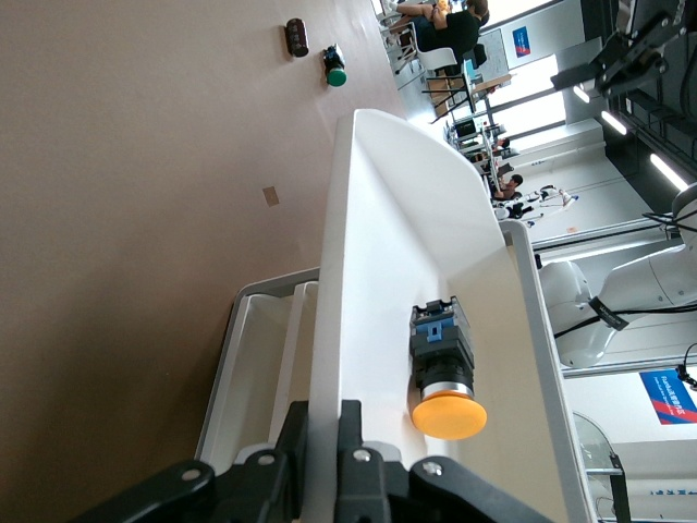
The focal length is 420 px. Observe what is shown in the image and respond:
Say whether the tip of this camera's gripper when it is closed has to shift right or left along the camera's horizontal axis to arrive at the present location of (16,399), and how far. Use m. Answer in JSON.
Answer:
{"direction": "left", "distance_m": 0.184}

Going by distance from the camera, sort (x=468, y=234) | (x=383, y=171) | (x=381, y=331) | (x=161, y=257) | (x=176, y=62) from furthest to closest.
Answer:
1. (x=176, y=62)
2. (x=161, y=257)
3. (x=468, y=234)
4. (x=383, y=171)
5. (x=381, y=331)

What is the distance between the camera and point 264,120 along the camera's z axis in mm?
570

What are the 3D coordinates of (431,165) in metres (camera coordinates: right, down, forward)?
(0.055, -0.070, 0.292)

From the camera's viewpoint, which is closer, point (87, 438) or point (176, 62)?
point (87, 438)

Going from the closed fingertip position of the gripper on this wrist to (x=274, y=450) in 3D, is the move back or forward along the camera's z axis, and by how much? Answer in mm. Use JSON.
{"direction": "back", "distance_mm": 43}

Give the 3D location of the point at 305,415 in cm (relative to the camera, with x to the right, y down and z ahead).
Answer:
(-1.6, 5.3, 14.9)

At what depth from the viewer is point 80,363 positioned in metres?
0.279

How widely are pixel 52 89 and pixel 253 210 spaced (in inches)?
9.02

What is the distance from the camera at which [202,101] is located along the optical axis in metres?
0.455

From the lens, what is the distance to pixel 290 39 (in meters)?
0.681

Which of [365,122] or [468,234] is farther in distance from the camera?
[468,234]

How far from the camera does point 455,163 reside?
0.964ft

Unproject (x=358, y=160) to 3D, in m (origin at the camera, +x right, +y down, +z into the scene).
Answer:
(0.004, -0.067, 0.269)

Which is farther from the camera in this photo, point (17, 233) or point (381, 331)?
point (17, 233)

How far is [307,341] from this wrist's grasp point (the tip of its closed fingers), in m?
0.210

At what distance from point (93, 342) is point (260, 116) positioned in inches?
14.89

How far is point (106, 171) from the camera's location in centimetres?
32.8

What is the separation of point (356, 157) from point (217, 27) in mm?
372

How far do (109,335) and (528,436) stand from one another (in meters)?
0.295

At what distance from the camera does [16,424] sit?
9.43 inches

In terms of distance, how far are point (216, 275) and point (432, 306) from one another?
0.238 m

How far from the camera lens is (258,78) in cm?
57.9

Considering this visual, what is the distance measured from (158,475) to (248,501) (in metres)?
0.034

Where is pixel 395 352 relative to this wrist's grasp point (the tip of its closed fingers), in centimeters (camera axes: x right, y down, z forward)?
(3.6, -1.2, 8.0)

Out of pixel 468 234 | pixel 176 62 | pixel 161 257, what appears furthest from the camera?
pixel 176 62

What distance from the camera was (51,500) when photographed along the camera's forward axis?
0.810 feet
